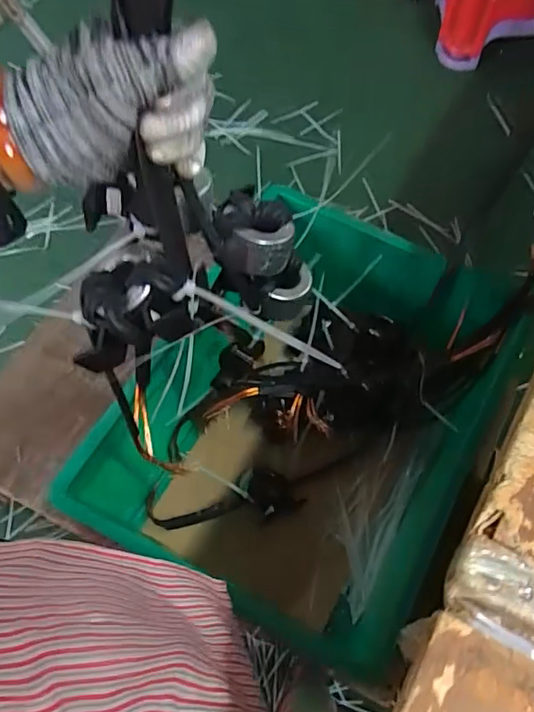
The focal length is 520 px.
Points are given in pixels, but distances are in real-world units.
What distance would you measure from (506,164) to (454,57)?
304 millimetres

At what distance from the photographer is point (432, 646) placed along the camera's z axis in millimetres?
205

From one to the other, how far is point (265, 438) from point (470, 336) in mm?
349

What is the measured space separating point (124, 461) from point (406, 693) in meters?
0.534

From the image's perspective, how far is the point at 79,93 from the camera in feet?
0.946

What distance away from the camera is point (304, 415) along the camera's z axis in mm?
754

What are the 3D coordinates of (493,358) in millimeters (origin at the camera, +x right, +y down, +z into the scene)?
(322, 6, 722)

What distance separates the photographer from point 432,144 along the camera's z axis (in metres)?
1.412

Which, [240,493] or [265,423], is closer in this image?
[240,493]

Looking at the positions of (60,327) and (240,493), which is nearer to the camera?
(240,493)

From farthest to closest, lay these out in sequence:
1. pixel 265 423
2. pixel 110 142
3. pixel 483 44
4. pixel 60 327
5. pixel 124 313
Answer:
pixel 483 44 → pixel 60 327 → pixel 265 423 → pixel 124 313 → pixel 110 142

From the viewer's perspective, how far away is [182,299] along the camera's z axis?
415 mm

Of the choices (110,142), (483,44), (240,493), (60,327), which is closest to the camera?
(110,142)

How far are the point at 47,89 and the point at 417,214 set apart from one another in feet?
3.327

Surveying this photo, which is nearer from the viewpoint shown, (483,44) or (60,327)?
(60,327)

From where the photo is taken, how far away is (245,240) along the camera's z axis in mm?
447

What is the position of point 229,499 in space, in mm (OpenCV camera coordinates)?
(-52, 207, 734)

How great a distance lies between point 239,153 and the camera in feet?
4.283

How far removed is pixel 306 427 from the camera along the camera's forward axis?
2.472ft

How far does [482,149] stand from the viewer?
4.387 feet

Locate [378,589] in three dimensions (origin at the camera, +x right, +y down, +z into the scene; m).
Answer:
(0.168, 0.351, 0.736)

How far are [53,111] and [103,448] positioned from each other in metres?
0.409

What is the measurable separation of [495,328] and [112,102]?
1.902 feet
